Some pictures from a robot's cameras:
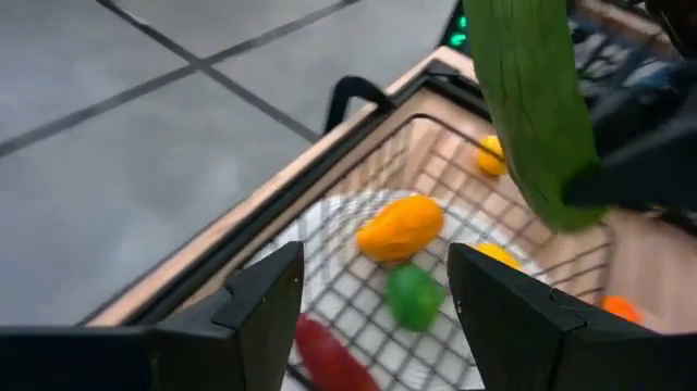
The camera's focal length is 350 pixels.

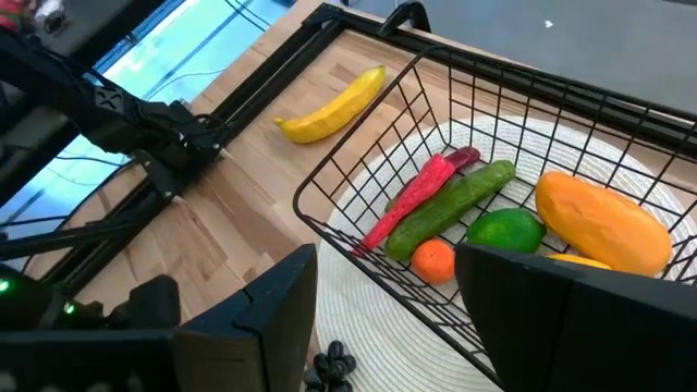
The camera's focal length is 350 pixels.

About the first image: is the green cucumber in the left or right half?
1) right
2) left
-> 1
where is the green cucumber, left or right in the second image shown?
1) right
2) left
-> 1
